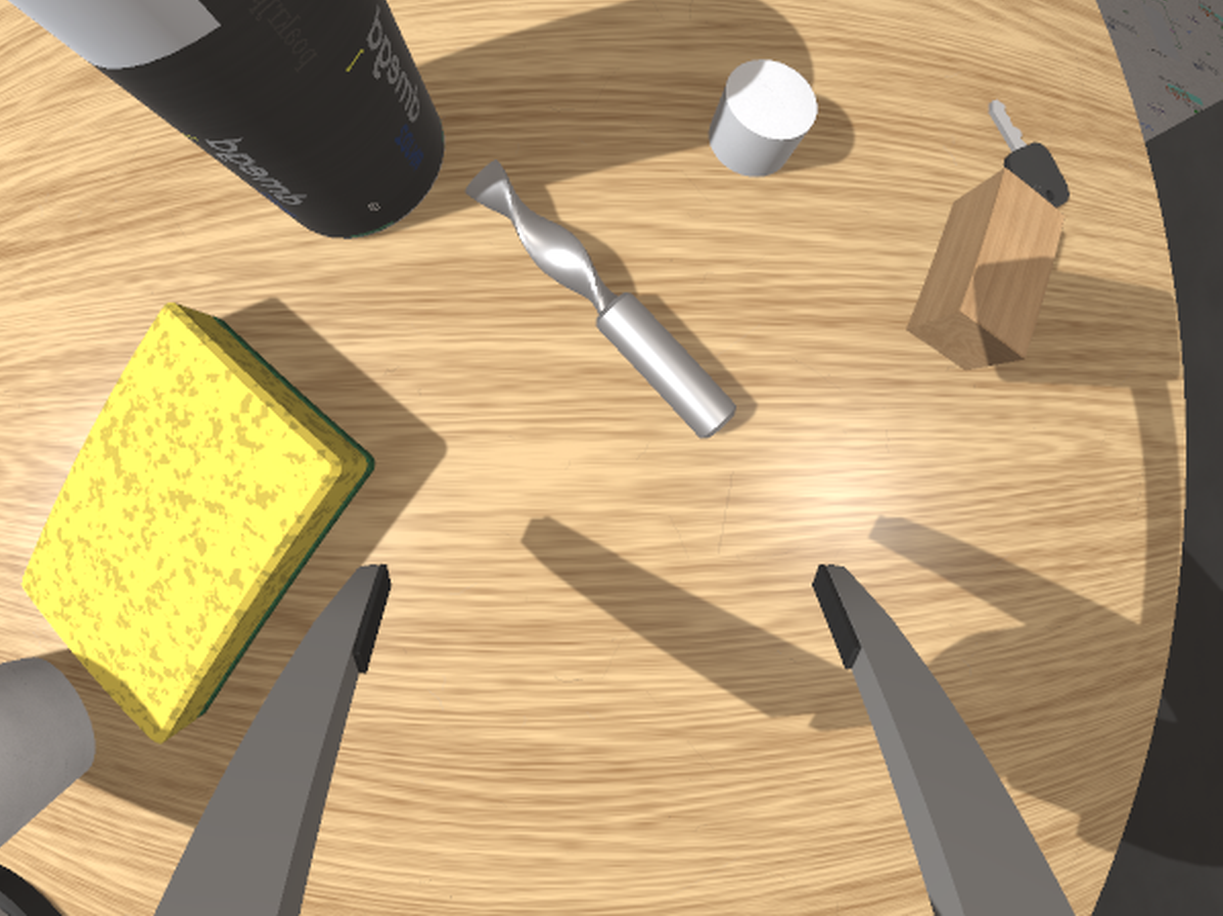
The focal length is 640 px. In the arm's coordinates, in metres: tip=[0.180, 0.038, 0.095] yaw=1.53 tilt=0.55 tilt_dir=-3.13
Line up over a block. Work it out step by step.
Block: pixel (988, 275)
Spot straight below the gripper: (602, 550)
Offset right in the picture ~ 0.100 m
Offset up in the picture ~ 0.073 m
Picture right, in the arm's axes = (cos(yaw), sin(yaw)) = (cos(1.53), sin(1.53)) = (0.041, 0.999)
Picture up, in the arm's axes = (-sin(yaw), cos(yaw)) = (-0.999, 0.041)
Move = offset right * picture right + offset up * picture up = 0.100 * (0.041, 0.999) + 0.073 * (-0.999, 0.041) = (-0.069, 0.103) m
Target = tip + move = (0.180, 0.038) + (-0.069, 0.103) = (0.111, 0.141) m
Distance to move = sqrt((-0.069)**2 + 0.103**2) = 0.124 m
Already lined up (within 0.02 m)? 0.124 >= 0.02, so no
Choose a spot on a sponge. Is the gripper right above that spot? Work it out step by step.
Sponge: pixel (189, 518)
Spot straight below the gripper: (602, 550)
Offset right in the picture ~ -0.107 m
Offset up in the picture ~ 0.009 m
Picture right, in the arm's axes = (cos(yaw), sin(yaw)) = (cos(1.53), sin(1.53)) = (0.041, 0.999)
Picture up, in the arm's axes = (-sin(yaw), cos(yaw)) = (-0.999, 0.041)
Move = offset right * picture right + offset up * picture up = -0.107 * (0.041, 0.999) + 0.009 * (-0.999, 0.041) = (-0.013, -0.107) m
Target = tip + move = (0.180, 0.038) + (-0.013, -0.107) = (0.167, -0.069) m
Distance to move = sqrt((-0.013)**2 + (-0.107)**2) = 0.108 m
Lined up (within 0.02 m)? 0.108 >= 0.02, so no
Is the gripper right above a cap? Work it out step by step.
Cap: pixel (761, 117)
Spot straight below the gripper: (602, 550)
Offset right in the picture ~ 0.040 m
Offset up in the picture ~ 0.113 m
Picture right, in the arm's axes = (cos(yaw), sin(yaw)) = (cos(1.53), sin(1.53)) = (0.041, 0.999)
Picture up, in the arm's axes = (-sin(yaw), cos(yaw)) = (-0.999, 0.041)
Move = offset right * picture right + offset up * picture up = 0.040 * (0.041, 0.999) + 0.113 * (-0.999, 0.041) = (-0.111, 0.045) m
Target = tip + move = (0.180, 0.038) + (-0.111, 0.045) = (0.069, 0.083) m
Distance to move = sqrt((-0.111)**2 + 0.045**2) = 0.120 m
Lined up (within 0.02 m)? 0.120 >= 0.02, so no
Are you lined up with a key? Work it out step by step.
Key: pixel (1029, 160)
Spot straight below the gripper: (602, 550)
Offset right in the picture ~ 0.148 m
Offset up in the picture ~ 0.126 m
Picture right, in the arm's axes = (cos(yaw), sin(yaw)) = (cos(1.53), sin(1.53)) = (0.041, 0.999)
Picture up, in the arm's axes = (-sin(yaw), cos(yaw)) = (-0.999, 0.041)
Move = offset right * picture right + offset up * picture up = 0.148 * (0.041, 0.999) + 0.126 * (-0.999, 0.041) = (-0.120, 0.153) m
Target = tip + move = (0.180, 0.038) + (-0.120, 0.153) = (0.060, 0.191) m
Distance to move = sqrt((-0.120)**2 + 0.153**2) = 0.194 m
Lined up (within 0.02 m)? 0.194 >= 0.02, so no
